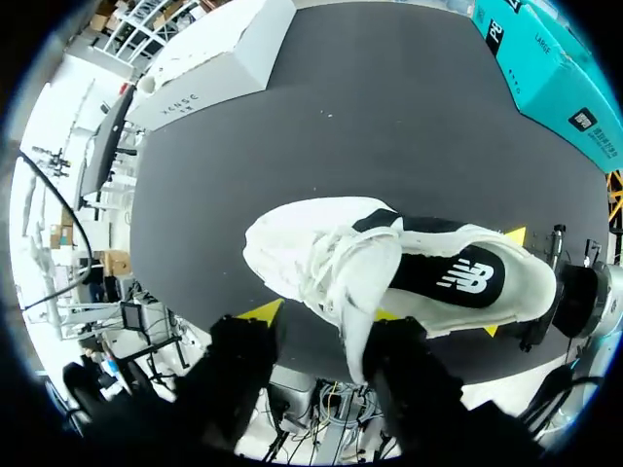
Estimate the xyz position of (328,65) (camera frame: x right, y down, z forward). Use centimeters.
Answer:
(1.9, -24.6, 23.7)

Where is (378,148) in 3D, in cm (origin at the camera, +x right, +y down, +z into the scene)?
(7.2, -9.3, 21.6)

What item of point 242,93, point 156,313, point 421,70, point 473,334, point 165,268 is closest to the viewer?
point 473,334

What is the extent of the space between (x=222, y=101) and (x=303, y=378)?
1.07 metres

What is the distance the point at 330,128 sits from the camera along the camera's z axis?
23.3cm

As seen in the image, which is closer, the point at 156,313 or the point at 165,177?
the point at 165,177

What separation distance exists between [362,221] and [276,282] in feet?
0.32

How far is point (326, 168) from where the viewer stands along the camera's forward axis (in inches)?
9.17

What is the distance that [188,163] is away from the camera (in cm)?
30.6

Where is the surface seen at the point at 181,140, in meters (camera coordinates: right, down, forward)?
(-0.270, -0.178, 0.319)

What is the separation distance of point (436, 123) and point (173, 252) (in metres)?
0.46

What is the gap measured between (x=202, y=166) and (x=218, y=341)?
0.998 feet

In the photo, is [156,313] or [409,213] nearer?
[409,213]

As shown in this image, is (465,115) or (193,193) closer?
(465,115)

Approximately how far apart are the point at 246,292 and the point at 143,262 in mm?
326

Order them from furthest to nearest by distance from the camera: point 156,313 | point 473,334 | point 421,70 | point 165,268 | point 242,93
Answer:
1. point 156,313
2. point 165,268
3. point 242,93
4. point 421,70
5. point 473,334

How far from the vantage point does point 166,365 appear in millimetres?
1468

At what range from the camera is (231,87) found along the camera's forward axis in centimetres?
25.1

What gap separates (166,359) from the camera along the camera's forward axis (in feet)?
4.78

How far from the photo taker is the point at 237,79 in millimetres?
232

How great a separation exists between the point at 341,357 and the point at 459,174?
26.5cm

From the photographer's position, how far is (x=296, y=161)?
24.4 cm

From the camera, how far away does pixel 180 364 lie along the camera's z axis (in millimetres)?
1283
